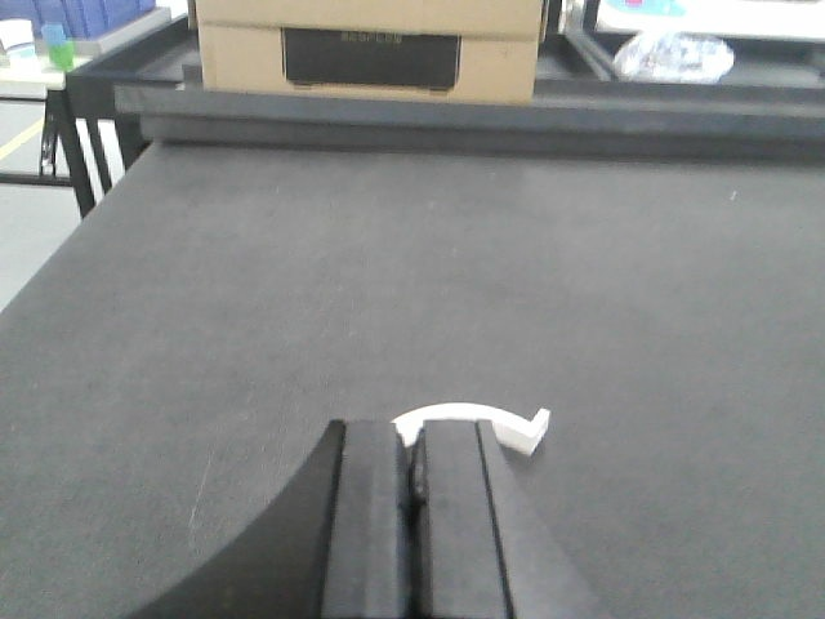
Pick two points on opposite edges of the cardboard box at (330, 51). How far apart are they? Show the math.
Actual size ≈ 46.3 cm
Opposite edges: (201, 51), (536, 51)
Size in pixels = 536 - 201 = 335 px
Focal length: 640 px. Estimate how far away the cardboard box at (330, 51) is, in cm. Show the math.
Distance from the camera = focal length × actual size / size in pixels = 640 × 46.3 / 335 = 88.5 cm
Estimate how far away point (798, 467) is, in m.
0.458
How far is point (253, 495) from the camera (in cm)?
42.6
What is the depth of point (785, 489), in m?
0.441
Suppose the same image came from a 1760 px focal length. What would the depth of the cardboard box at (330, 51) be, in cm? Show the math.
Distance from the camera = focal length × actual size / size in pixels = 1760 × 46.3 / 335 = 243.2 cm
